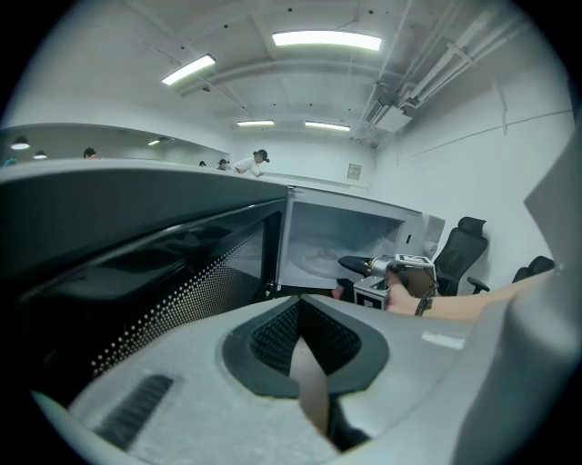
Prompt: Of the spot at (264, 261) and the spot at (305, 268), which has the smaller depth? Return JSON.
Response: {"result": "spot at (264, 261)"}

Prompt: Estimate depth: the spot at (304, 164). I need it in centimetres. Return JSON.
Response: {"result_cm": 456.3}

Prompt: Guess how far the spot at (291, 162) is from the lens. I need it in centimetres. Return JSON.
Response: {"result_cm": 459.4}

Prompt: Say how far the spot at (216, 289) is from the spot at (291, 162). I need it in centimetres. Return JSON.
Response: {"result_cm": 512.5}

